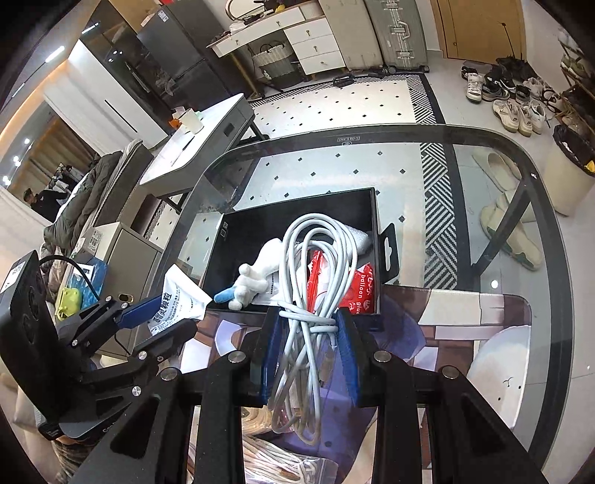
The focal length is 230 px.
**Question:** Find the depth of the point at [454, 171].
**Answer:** 0.71m

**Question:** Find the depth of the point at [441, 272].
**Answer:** 0.59m

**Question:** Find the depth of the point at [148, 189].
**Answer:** 1.03m

